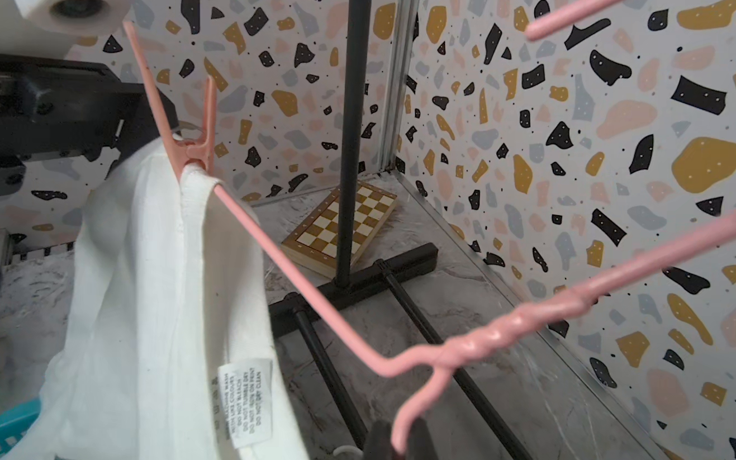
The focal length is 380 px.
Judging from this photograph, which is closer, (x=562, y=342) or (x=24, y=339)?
(x=24, y=339)

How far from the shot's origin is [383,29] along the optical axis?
769mm

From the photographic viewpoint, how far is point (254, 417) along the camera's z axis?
0.141m

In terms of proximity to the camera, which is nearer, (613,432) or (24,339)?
(613,432)

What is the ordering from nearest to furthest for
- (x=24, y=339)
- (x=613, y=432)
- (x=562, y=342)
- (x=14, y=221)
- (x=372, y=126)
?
(x=613, y=432)
(x=24, y=339)
(x=562, y=342)
(x=14, y=221)
(x=372, y=126)

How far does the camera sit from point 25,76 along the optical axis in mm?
202

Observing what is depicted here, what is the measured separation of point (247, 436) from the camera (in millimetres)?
138

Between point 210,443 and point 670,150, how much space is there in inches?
20.77

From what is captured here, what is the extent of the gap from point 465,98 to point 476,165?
11.9 cm

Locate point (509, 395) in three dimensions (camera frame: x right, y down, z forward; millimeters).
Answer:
(206, 221, 526)

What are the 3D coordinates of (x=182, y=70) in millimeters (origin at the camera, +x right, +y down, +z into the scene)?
(-308, -251, 657)

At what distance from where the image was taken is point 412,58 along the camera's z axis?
0.792m

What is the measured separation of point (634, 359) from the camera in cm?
51.8

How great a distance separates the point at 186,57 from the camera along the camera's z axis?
64.9cm

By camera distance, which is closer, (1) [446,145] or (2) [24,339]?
(2) [24,339]

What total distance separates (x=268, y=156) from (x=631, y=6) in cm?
66.7

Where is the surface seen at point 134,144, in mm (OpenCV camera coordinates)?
(-152, -53, 261)

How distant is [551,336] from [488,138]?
0.341m

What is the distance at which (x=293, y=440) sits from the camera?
0.134 m

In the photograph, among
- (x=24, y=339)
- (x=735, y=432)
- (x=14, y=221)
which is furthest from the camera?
(x=14, y=221)

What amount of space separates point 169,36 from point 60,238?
1.287 feet

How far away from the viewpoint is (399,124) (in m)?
0.893

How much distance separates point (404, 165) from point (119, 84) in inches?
28.78
